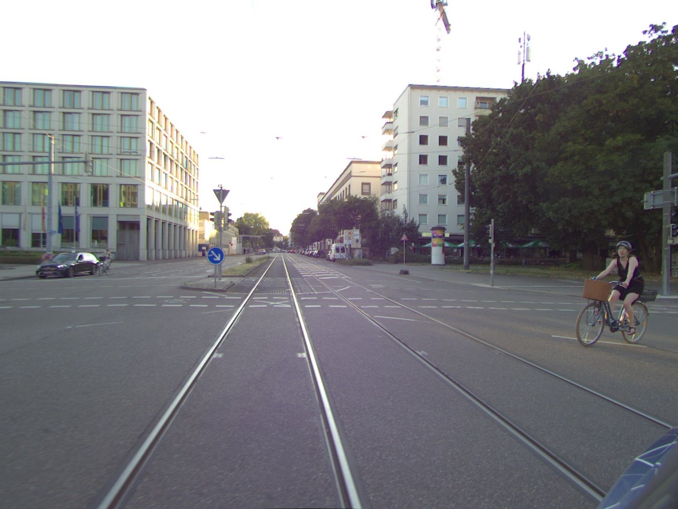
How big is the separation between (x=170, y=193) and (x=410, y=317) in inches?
2644

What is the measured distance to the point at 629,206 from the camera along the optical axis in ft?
80.0

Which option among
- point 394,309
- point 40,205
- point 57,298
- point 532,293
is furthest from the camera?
point 40,205

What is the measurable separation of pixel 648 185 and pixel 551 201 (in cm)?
457

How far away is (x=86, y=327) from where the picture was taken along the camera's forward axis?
7.35 m

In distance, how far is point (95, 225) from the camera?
55.0 meters

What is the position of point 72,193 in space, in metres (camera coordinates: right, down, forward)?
(-36.01, -7.94, 54.42)

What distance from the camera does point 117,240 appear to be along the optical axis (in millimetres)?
55481

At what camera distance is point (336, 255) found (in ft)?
192

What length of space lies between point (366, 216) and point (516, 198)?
26.1 metres

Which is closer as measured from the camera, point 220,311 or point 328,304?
point 220,311

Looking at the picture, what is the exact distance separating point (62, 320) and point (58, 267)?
19268 millimetres

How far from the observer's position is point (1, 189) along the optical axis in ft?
175

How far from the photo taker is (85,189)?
54.6 metres

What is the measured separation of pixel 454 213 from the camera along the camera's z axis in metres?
62.0

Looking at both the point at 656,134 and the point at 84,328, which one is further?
the point at 656,134

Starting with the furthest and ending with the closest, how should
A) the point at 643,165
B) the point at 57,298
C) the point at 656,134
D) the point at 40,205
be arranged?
1. the point at 40,205
2. the point at 656,134
3. the point at 643,165
4. the point at 57,298

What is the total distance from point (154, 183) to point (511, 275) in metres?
50.5

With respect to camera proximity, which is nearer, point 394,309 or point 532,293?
point 394,309

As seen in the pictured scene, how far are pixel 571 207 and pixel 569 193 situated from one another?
112 inches

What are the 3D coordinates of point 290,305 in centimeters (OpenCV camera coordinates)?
(-130, 129, 1102)

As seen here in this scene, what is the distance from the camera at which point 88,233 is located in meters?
54.8

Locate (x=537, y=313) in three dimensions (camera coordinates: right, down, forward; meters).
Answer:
(5.01, 1.44, 11.06)
